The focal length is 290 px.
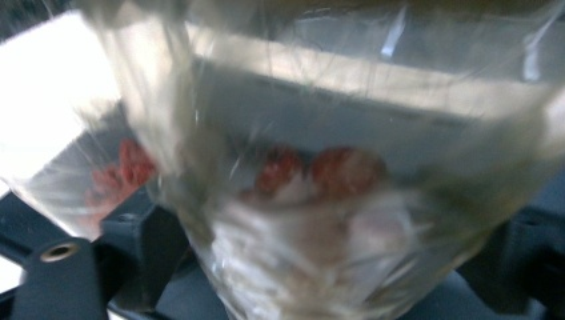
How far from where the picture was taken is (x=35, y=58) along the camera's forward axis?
12.33 inches

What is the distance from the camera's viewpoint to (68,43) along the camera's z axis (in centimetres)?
33.5

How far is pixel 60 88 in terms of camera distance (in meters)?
0.274

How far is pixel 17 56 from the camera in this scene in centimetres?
31.5

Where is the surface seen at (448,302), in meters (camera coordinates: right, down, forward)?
(0.071, 0.060, 0.121)

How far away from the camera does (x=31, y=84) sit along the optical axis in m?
0.280

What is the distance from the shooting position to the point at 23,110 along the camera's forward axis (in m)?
0.254

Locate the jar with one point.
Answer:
[320, 200]

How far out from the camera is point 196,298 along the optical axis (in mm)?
125

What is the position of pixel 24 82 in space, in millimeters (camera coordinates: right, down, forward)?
(-254, -78, 283)

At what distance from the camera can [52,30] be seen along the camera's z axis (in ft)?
1.176
